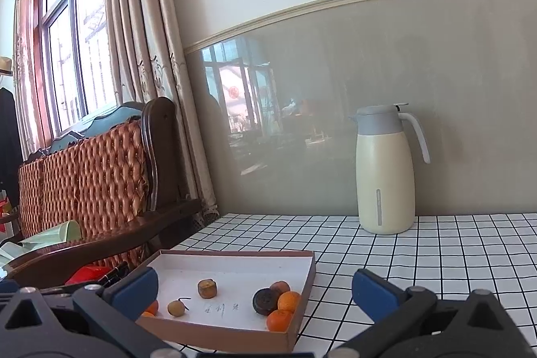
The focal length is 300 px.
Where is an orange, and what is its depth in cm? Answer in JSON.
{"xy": [277, 321], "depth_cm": 36.6}
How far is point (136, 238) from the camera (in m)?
0.723
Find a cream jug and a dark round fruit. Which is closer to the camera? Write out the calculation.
Cream jug: at (383, 155), depth ≈ 56.9 cm
Dark round fruit: at (264, 301), depth ≈ 42.6 cm
Comparison: 42.6 < 56.9
Closer: dark round fruit
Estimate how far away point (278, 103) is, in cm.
80.1
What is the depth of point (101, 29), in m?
1.289
